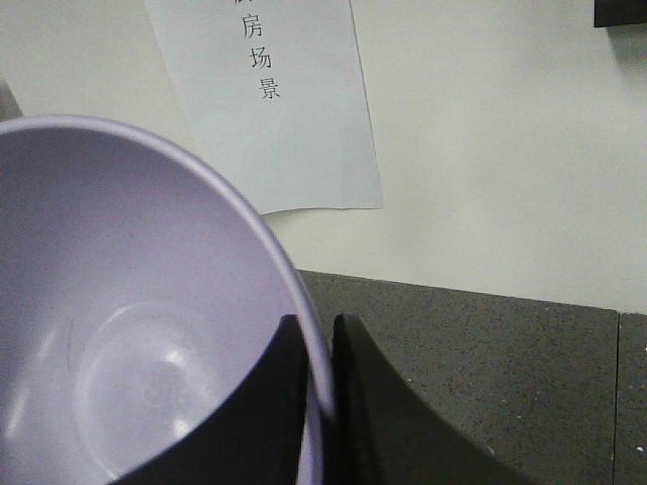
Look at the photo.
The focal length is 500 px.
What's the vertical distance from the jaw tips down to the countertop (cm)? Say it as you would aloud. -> Thirty-two centimetres
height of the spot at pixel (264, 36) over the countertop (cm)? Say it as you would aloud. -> Thirty-two centimetres
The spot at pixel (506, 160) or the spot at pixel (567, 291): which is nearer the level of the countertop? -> The spot at pixel (567, 291)
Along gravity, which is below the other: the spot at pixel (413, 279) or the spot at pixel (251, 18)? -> The spot at pixel (413, 279)
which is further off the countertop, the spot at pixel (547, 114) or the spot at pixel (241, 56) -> The spot at pixel (241, 56)
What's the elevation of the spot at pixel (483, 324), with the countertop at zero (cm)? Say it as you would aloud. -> Zero centimetres
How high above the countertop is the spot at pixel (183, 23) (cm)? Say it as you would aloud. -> Thirty-four centimetres
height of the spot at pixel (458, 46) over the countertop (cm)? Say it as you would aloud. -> Twenty-nine centimetres
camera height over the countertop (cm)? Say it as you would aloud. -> Forty-one centimetres
